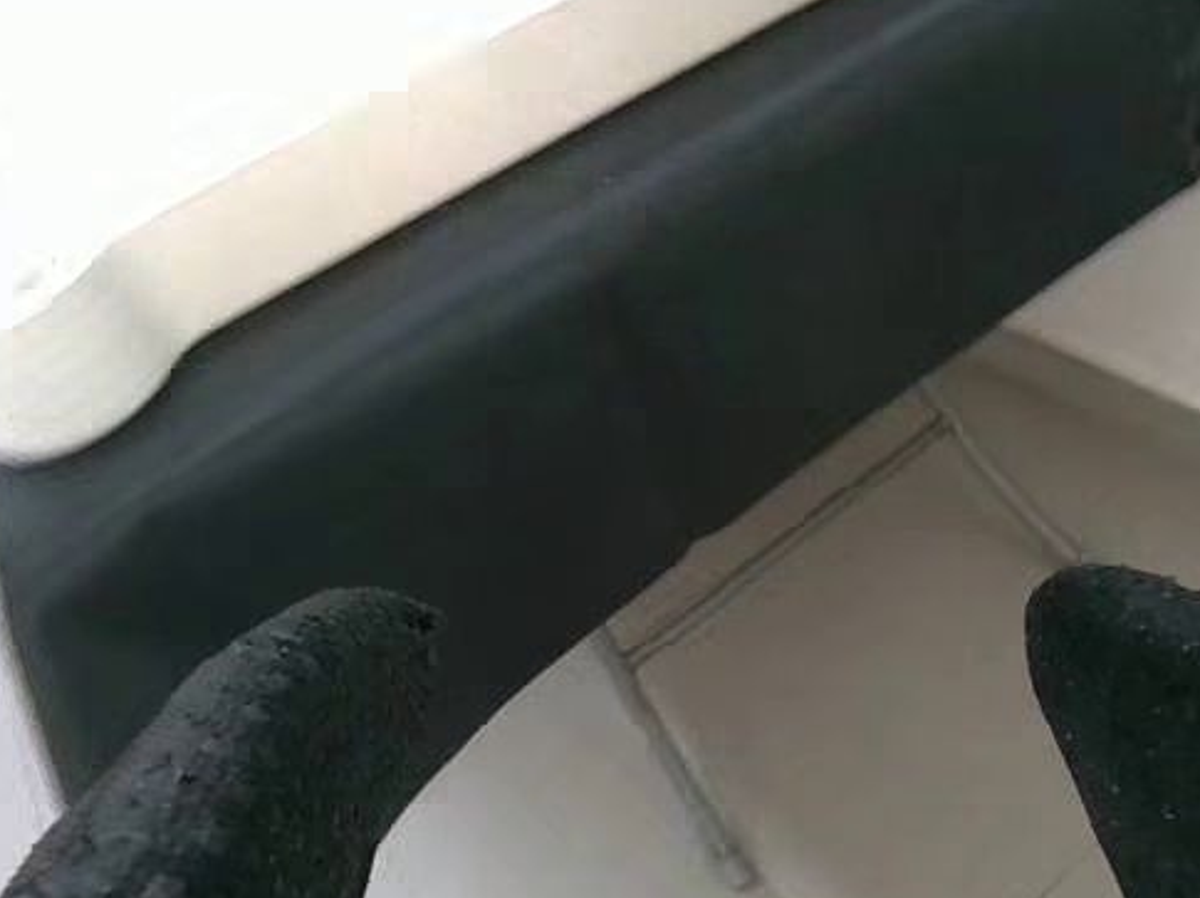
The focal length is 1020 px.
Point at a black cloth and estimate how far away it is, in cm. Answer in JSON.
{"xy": [493, 416], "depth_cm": 26.0}
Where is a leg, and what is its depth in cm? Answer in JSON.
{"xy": [726, 854], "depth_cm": 85.9}
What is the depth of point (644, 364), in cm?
27.7
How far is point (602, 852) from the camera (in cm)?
89.9
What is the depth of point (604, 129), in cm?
30.0
